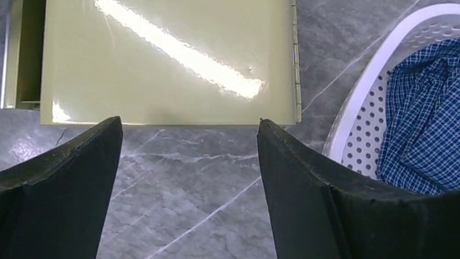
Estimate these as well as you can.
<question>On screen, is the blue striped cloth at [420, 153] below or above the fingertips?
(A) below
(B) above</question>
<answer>(A) below</answer>
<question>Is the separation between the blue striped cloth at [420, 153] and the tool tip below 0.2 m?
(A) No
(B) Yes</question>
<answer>(A) No</answer>
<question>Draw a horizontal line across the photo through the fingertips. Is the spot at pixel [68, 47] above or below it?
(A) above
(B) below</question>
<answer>(A) above</answer>
